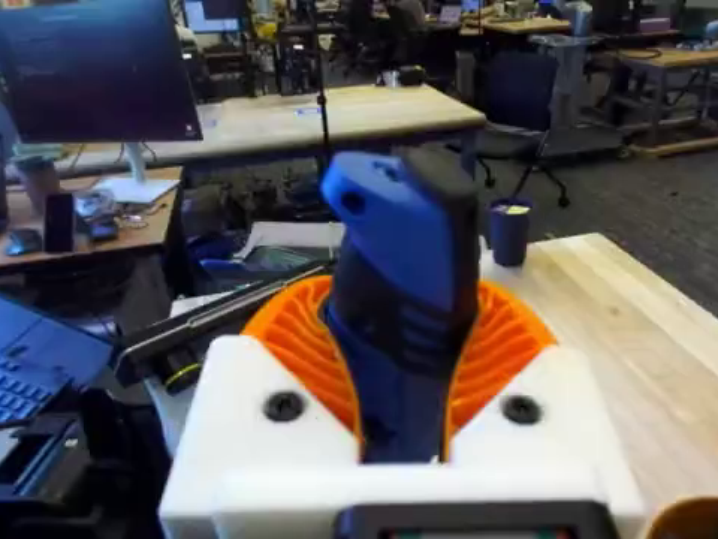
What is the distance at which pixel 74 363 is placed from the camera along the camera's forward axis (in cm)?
74.9

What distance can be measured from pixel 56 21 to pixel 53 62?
114 mm

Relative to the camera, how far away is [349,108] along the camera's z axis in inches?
104.22

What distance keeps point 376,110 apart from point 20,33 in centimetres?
144.4

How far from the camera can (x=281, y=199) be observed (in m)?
3.077

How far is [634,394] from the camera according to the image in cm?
62.9

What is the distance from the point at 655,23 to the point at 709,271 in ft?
9.207

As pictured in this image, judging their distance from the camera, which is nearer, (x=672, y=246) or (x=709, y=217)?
(x=672, y=246)

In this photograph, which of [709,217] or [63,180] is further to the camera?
[709,217]

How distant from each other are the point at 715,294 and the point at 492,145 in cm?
167.7

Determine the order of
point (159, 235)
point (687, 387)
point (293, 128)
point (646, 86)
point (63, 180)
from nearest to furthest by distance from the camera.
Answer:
1. point (687, 387)
2. point (159, 235)
3. point (63, 180)
4. point (293, 128)
5. point (646, 86)

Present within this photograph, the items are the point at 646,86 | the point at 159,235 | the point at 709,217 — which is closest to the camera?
the point at 159,235

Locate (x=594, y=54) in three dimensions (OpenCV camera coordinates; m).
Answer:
(1.919, -1.753, 4.317)

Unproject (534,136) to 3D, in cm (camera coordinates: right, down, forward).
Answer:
(113.7, -85.8, 346.2)

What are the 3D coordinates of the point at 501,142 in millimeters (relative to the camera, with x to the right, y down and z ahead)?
(958, -849, 3604)

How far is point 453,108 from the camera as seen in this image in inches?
99.44

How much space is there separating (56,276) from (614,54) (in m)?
4.319

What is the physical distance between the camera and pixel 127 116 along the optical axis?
64.32 inches

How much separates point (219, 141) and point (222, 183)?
1.041 meters

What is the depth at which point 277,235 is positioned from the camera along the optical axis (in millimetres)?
1396

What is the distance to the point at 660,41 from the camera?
4.418m

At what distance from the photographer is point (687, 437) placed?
565 mm

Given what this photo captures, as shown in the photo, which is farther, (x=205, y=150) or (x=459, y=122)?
(x=459, y=122)
